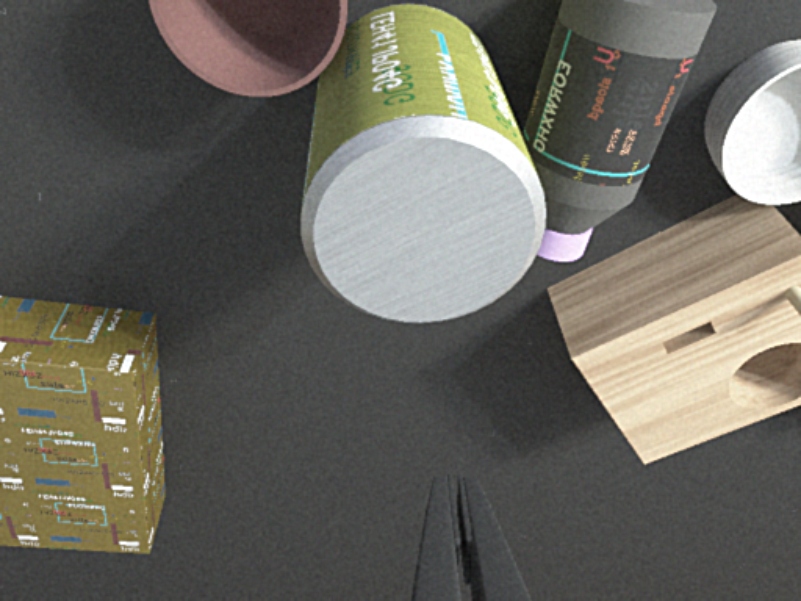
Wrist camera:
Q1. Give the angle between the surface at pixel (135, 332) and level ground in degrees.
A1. 90°

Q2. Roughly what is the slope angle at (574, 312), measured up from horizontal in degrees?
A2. 90°

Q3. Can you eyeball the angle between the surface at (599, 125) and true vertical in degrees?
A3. 72°

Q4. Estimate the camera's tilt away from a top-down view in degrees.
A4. 40°

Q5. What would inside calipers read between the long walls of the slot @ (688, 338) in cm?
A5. 1 centimetre

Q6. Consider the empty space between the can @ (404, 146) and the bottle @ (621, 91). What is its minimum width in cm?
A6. 1 centimetre

